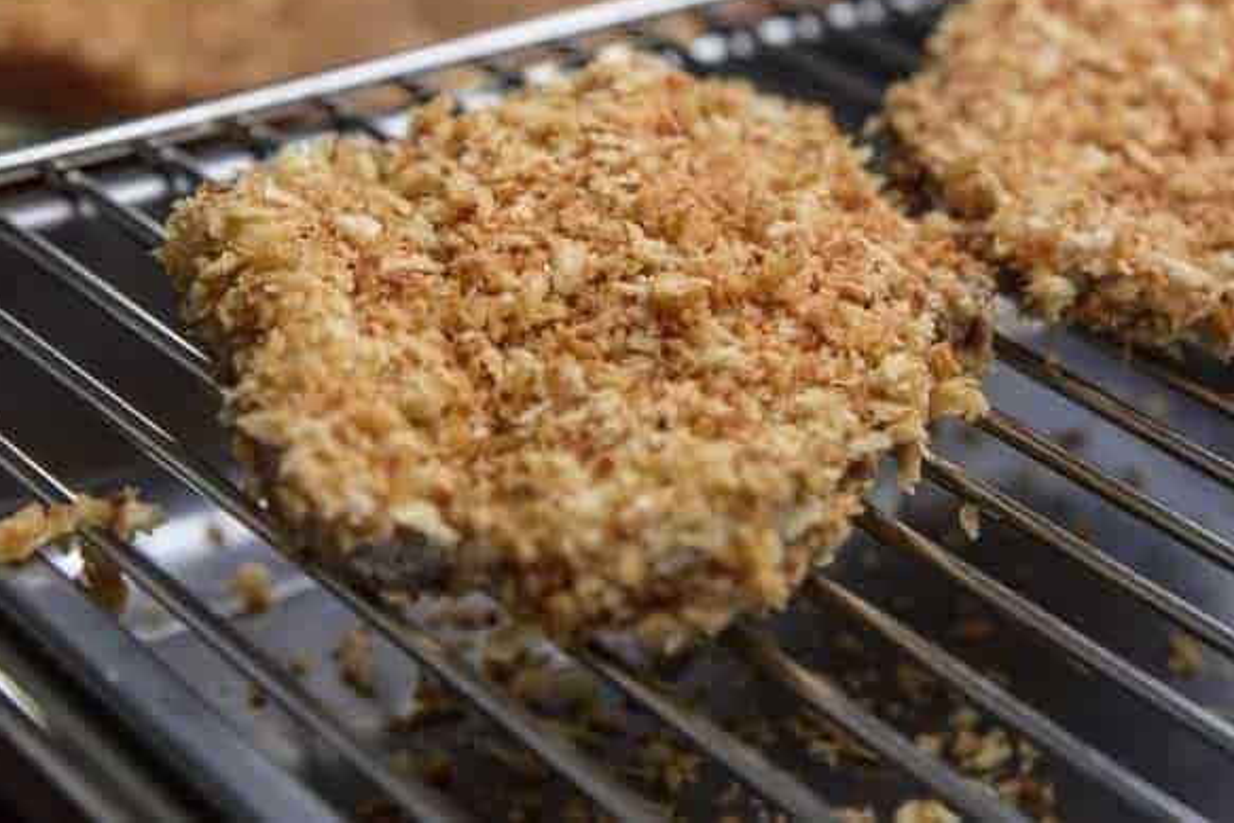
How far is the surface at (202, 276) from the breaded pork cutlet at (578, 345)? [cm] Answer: 5.6 cm
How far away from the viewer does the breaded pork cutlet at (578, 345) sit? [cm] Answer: 52.1 cm
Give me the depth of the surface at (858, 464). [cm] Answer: 51.2 cm
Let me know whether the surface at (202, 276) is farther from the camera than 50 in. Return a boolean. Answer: False
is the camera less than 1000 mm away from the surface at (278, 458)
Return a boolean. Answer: True
